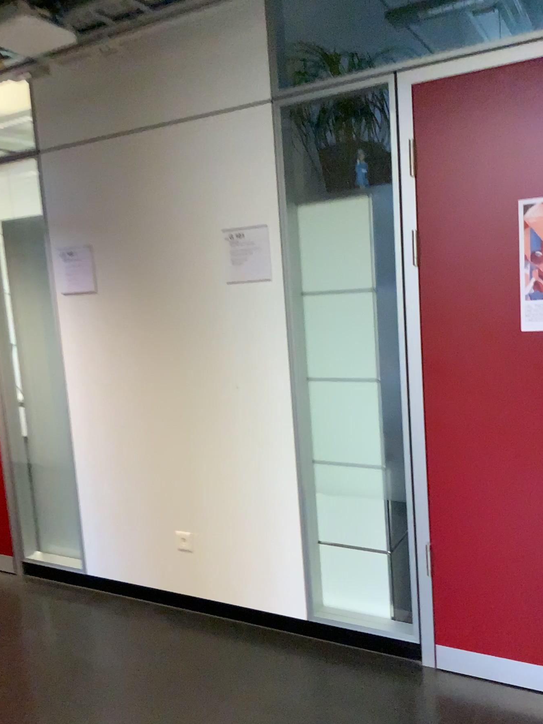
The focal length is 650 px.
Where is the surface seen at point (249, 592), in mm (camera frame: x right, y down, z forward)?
(-93, 1000, 2819)

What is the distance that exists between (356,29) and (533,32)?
1.14 m

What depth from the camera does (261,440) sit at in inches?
105

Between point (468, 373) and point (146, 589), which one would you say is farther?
point (146, 589)

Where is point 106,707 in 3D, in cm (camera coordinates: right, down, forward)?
(-59, 124, 232)

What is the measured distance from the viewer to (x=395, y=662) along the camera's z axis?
2.47m

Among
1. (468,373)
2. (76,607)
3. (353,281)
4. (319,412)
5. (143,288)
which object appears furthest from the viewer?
(76,607)

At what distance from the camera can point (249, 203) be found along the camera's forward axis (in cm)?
254

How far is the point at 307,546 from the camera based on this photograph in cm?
271

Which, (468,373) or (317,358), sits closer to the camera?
(468,373)

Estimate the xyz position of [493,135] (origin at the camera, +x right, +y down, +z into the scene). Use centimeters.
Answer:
(71, -72, 207)

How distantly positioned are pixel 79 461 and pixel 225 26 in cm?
204

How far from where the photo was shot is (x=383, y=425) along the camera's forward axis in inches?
97.5

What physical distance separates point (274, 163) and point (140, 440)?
1381 mm

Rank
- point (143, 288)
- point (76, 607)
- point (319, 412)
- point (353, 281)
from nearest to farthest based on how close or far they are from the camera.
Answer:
point (353, 281) → point (319, 412) → point (143, 288) → point (76, 607)

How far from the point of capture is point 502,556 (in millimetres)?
2255

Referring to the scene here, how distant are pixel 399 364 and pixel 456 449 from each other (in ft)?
1.18

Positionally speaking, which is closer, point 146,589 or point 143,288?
point 143,288

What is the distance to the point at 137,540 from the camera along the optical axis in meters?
3.10

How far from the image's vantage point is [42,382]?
3409 millimetres

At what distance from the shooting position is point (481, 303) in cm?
217

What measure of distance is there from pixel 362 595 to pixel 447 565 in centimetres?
47

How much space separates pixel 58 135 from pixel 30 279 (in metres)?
0.79
